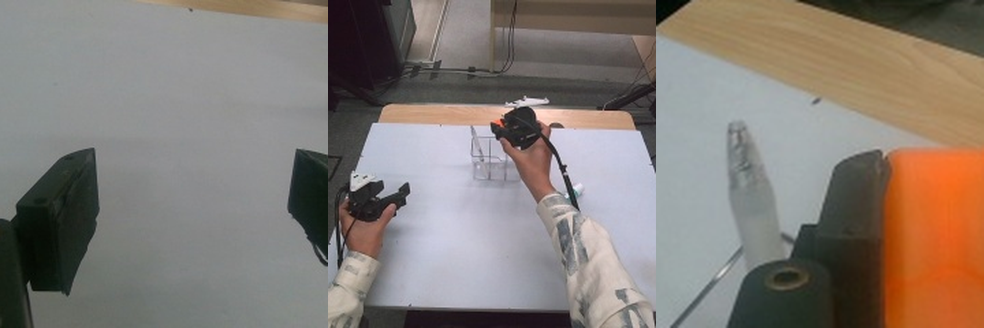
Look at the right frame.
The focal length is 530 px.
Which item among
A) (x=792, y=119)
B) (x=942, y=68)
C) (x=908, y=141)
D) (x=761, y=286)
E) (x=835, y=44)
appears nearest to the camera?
(x=761, y=286)

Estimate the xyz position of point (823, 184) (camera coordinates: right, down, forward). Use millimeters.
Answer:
(3, 12, 293)

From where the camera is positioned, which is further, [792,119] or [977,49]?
[977,49]

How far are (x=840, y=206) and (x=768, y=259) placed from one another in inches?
2.53

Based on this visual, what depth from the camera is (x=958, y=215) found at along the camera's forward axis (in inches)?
3.50

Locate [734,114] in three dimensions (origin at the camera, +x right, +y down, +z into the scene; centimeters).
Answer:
(-5.2, -3.0, 34.6)

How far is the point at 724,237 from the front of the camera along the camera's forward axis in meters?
0.285

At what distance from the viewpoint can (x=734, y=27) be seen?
0.448 metres

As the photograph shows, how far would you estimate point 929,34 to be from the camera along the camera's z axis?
1436mm

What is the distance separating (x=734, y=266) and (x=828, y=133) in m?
0.096

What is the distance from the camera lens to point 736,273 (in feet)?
0.881

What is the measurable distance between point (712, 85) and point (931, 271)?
30.3 cm

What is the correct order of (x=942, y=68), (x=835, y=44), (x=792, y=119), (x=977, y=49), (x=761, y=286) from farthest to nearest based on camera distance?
(x=977, y=49) > (x=835, y=44) > (x=942, y=68) > (x=792, y=119) > (x=761, y=286)

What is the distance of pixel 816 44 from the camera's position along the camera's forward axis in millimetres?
413

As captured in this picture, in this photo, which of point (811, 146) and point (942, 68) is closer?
point (811, 146)

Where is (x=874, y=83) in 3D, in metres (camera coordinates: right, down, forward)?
(0.039, -0.056, 0.371)

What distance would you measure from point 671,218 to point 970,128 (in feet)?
0.603

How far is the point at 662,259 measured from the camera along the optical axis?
0.933 ft

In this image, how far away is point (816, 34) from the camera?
421 mm

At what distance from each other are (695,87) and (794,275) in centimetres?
31.3

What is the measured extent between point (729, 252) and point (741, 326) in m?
0.218

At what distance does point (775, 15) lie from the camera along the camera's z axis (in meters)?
0.449

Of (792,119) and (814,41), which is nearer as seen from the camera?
(792,119)
